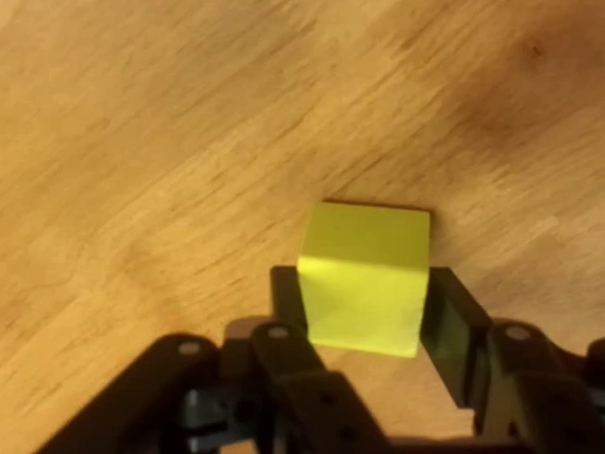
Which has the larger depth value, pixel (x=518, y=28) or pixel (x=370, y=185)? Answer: pixel (x=370, y=185)
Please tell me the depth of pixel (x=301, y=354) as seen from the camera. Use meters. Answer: about 0.118 meters
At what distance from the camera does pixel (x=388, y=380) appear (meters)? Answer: about 0.216 meters
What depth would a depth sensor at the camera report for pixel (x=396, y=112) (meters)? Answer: about 0.173 meters
